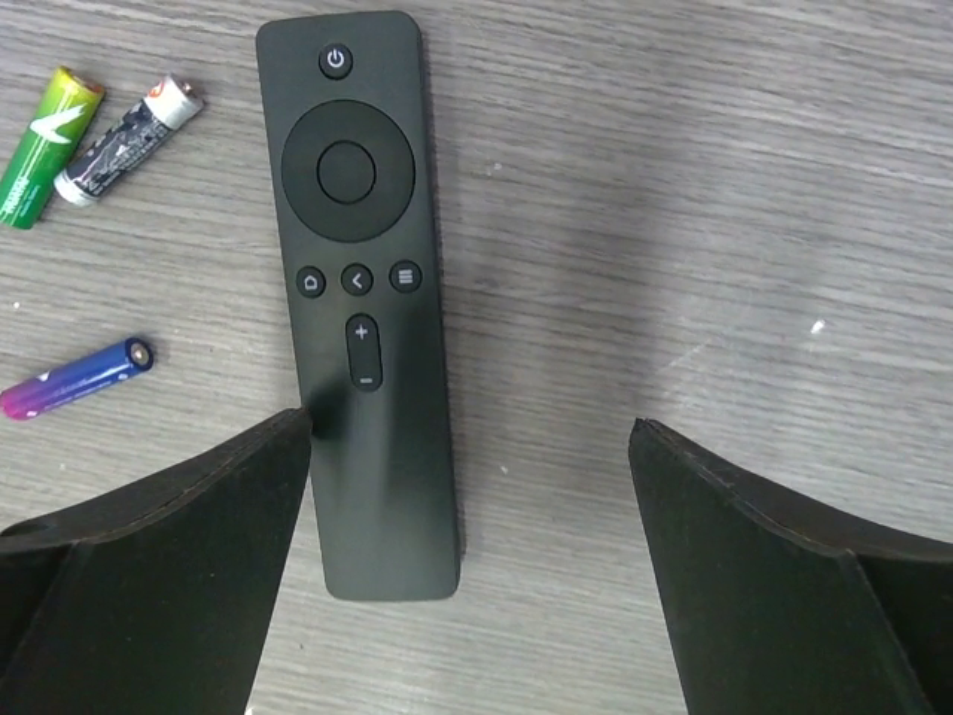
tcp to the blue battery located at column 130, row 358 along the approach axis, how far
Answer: 1.6 centimeters
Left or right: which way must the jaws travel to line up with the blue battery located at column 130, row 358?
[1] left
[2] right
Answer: 1
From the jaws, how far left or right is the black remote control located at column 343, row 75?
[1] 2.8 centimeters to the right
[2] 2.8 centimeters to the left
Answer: 2
